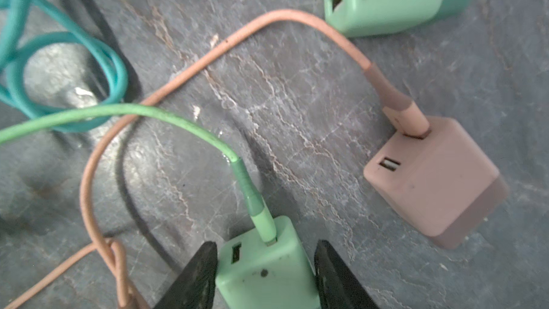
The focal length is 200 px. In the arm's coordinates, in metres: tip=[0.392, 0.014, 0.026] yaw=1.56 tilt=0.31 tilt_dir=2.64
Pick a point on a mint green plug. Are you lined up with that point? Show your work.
Mint green plug: at (264, 280)
Going straight down, the gripper lands at: (267, 258)
Gap right in the picture ~ -0.003 m
Gap up in the picture ~ 0.004 m
Picture right, in the arm's axes = (cos(yaw), sin(yaw)) = (cos(1.56), sin(1.56)) = (0.011, 1.000)
Picture up, in the arm's axes = (-sin(yaw), cos(yaw)) = (-1.000, 0.011)
Move = gap right * picture right + gap up * picture up = -0.003 * (0.011, 1.000) + 0.004 * (-1.000, 0.011) = (-0.004, -0.003) m
Goal = tip + move = (0.392, 0.014) + (-0.004, -0.003) = (0.388, 0.011) m
Length of the move = sqrt((-0.004)**2 + (-0.003)**2) = 0.005 m
Lined up (within 0.02 m)? 0.005 < 0.02, so yes
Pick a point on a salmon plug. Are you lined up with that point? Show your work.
Salmon plug: at (433, 183)
Going straight down, the gripper lands at: (267, 258)
Gap right in the picture ~ 0.072 m
Gap up in the picture ~ 0.036 m
Picture right, in the arm's axes = (cos(yaw), sin(yaw)) = (cos(1.56), sin(1.56)) = (0.011, 1.000)
Picture up, in the arm's axes = (-sin(yaw), cos(yaw)) = (-1.000, 0.011)
Move = gap right * picture right + gap up * picture up = 0.072 * (0.011, 1.000) + 0.036 * (-1.000, 0.011) = (-0.035, 0.072) m
Goal = tip + move = (0.392, 0.014) + (-0.035, 0.072) = (0.357, 0.086) m
Length of the move = sqrt((-0.035)**2 + 0.072**2) = 0.080 m
Lined up (within 0.02 m)? 0.080 >= 0.02, so no
